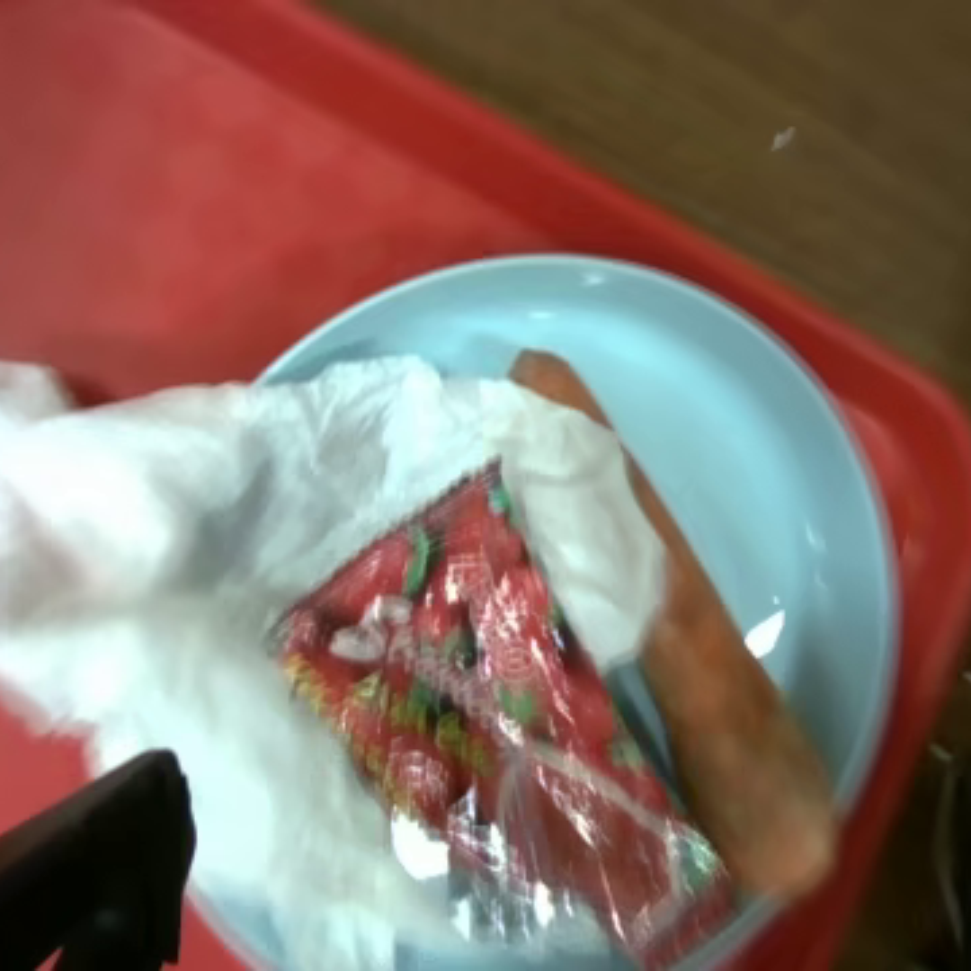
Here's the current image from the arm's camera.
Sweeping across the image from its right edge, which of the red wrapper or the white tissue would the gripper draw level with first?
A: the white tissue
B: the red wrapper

B

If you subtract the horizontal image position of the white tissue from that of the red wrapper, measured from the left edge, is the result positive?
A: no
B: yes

B

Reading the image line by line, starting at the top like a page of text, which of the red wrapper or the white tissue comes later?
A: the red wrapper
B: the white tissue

A

